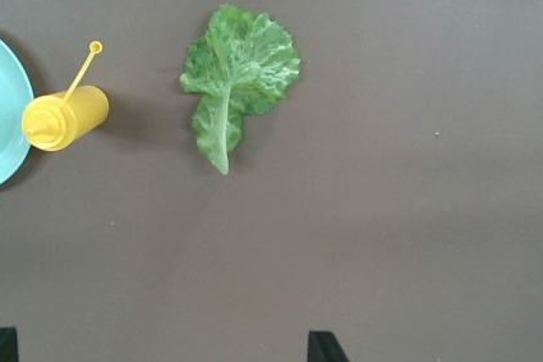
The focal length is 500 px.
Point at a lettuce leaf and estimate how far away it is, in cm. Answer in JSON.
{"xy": [235, 77], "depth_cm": 52.1}
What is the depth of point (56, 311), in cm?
61.6
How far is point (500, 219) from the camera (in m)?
0.56
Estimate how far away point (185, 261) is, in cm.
59.2
